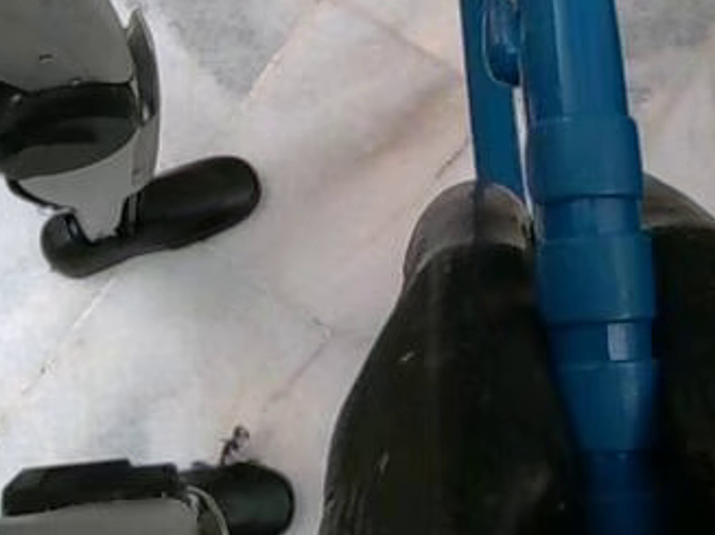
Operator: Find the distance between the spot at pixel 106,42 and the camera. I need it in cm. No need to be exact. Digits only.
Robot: 42
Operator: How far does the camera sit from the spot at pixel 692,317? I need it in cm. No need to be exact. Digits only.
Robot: 6
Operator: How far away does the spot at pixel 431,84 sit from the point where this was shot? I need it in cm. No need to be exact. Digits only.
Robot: 80
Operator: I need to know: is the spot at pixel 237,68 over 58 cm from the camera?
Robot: Yep
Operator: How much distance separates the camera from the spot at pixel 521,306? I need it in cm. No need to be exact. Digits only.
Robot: 7
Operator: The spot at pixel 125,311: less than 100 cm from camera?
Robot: Yep
